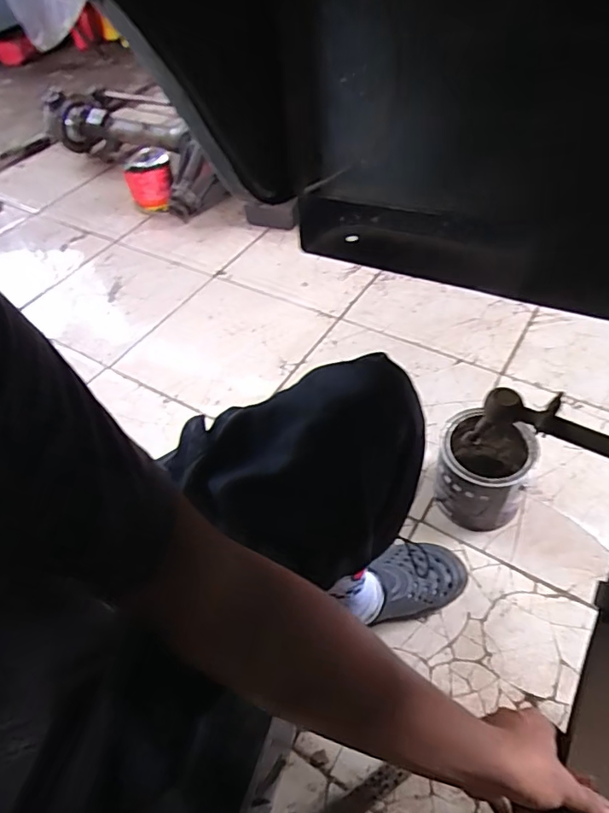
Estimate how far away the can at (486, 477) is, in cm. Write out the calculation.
Opposite edges: (512, 424), (472, 531)
Actual span ~ 19.9 cm
Span in pixels = sqrt((512 - 472)**2 + (531 - 424)**2) = 114 px
Focal length ~ 520 px
Distance from the camera = focal length * actual span / span in pixels = 520 * 19.9 / 114 = 90.8 cm
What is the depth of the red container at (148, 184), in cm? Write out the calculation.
Opposite edges: (148, 147), (148, 212)
Actual span ~ 20.3 cm
Span in pixels = 212 - 147 = 65 px
Distance from the camera = focal length * actual span / span in pixels = 520 * 20.3 / 65 = 162.4 cm
